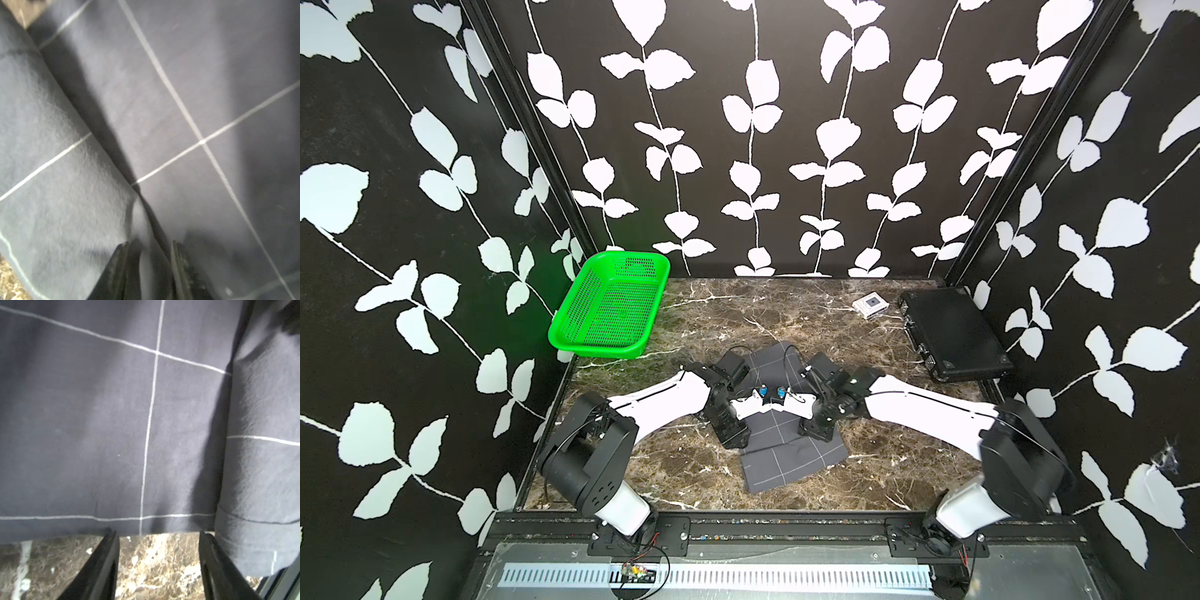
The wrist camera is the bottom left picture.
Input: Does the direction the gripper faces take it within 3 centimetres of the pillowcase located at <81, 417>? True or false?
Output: False.
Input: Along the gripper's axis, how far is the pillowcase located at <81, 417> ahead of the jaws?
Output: 24 millimetres.
